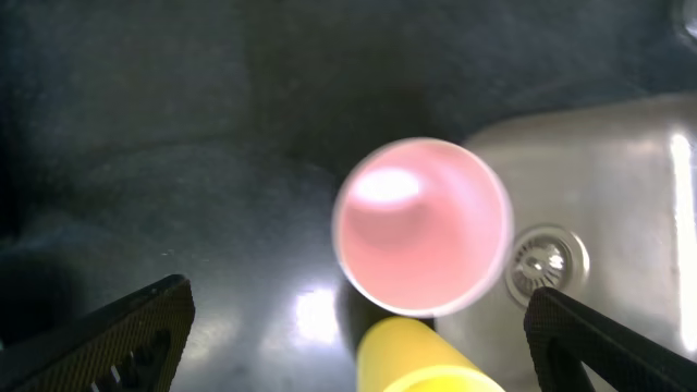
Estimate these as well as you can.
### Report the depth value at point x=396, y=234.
8.8 in

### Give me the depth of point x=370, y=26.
8.8 in

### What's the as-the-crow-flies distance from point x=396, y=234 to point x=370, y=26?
5.2 in

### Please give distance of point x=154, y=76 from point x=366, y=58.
5.0 in

